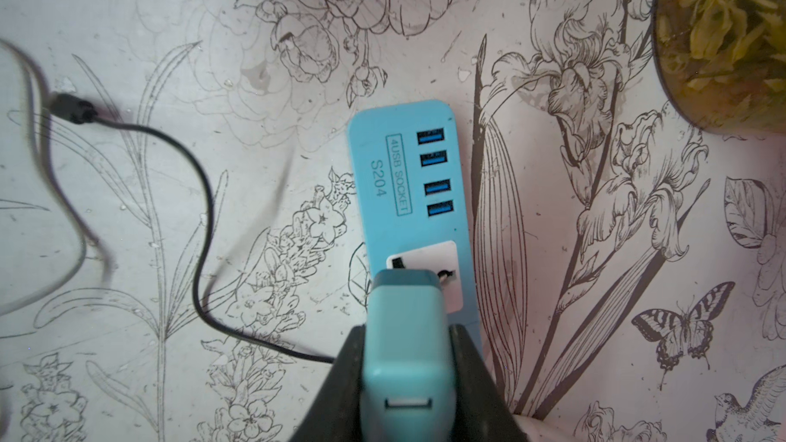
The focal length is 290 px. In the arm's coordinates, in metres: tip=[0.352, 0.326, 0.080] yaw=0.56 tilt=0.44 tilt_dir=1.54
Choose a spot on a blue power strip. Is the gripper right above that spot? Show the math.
Blue power strip: pixel (401, 138)
Where the gripper would land: (408, 344)
Error right in the image ≈ 0.007 m (as if seen from straight overhead; perspective puts the point's pixel left of the landing spot)
Error up in the image ≈ 0.063 m
Image right, in the arm's axes = (cos(yaw), sin(yaw)) = (cos(0.56), sin(0.56)) = (0.847, 0.531)
Image up, in the arm's axes = (-sin(yaw), cos(yaw)) = (-0.531, 0.847)
Move = error right × image right + error up × image up = 0.007 × (0.847, 0.531) + 0.063 × (-0.531, 0.847) = (-0.028, 0.057) m
Goal = tip + move = (0.352, 0.326) + (-0.028, 0.057) = (0.324, 0.383) m
Distance to move = √((-0.028)² + 0.057²) = 0.064 m
Lined up (within 0.02 m)? 0.064 ≥ 0.02, so no
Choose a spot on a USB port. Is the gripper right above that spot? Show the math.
USB port: pixel (435, 156)
Where the gripper would land: (408, 344)
Error right in the image ≈ 0.022 m
Error up in the image ≈ 0.056 m
Image right, in the arm's axes = (cos(yaw), sin(yaw)) = (cos(0.56), sin(0.56)) = (0.847, 0.531)
Image up, in the arm's axes = (-sin(yaw), cos(yaw)) = (-0.531, 0.847)
Move = error right × image right + error up × image up = 0.022 × (0.847, 0.531) + 0.056 × (-0.531, 0.847) = (-0.011, 0.059) m
Goal = tip + move = (0.352, 0.326) + (-0.011, 0.059) = (0.341, 0.385) m
Distance to move = √((-0.011)² + 0.059²) = 0.060 m
Lined up (within 0.02 m)? 0.060 ≥ 0.02, so no
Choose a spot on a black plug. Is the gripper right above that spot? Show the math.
Black plug: pixel (70, 108)
Where the gripper would land: (408, 344)
Error right in the image ≈ -0.127 m
Error up in the image ≈ 0.074 m
Image right, in the arm's axes = (cos(yaw), sin(yaw)) = (cos(0.56), sin(0.56)) = (0.847, 0.531)
Image up, in the arm's axes = (-sin(yaw), cos(yaw)) = (-0.531, 0.847)
Move = error right × image right + error up × image up = -0.127 × (0.847, 0.531) + 0.074 × (-0.531, 0.847) = (-0.147, -0.005) m
Goal = tip + move = (0.352, 0.326) + (-0.147, -0.005) = (0.205, 0.321) m
Distance to move = √((-0.147)² + (-0.005)²) = 0.147 m
Lined up (within 0.02 m)? 0.147 ≥ 0.02, so no
